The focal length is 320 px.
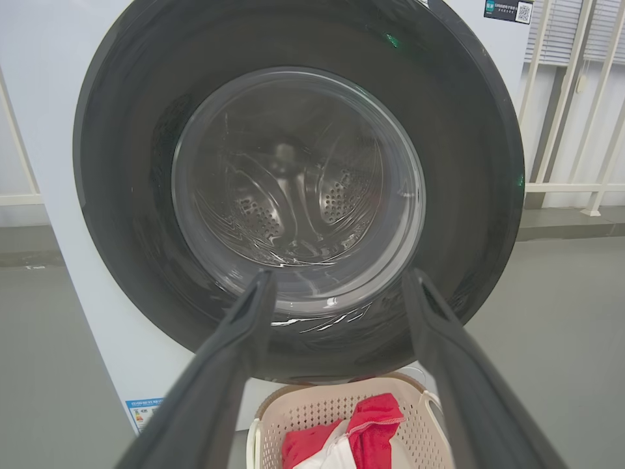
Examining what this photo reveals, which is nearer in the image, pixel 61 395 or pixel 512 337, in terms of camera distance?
pixel 61 395

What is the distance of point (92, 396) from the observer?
636 mm

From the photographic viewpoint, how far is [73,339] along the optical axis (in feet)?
2.546

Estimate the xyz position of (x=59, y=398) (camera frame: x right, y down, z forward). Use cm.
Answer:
(-49.8, 32.3, 62.5)

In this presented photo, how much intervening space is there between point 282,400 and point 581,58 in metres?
1.665

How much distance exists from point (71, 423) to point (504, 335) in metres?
1.070

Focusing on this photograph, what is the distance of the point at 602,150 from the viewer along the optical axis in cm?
133.1

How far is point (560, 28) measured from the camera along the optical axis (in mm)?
1150

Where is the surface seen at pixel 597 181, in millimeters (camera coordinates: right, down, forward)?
(1362, -259, 1379)

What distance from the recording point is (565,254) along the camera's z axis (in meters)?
1.411

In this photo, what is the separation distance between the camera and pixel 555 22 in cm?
114.3

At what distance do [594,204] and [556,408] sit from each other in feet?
3.957

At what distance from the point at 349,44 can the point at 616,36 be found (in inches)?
61.54

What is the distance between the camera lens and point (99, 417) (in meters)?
0.596

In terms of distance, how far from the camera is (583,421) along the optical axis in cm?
62.5

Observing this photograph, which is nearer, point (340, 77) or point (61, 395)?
point (340, 77)

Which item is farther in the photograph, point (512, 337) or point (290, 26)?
point (512, 337)

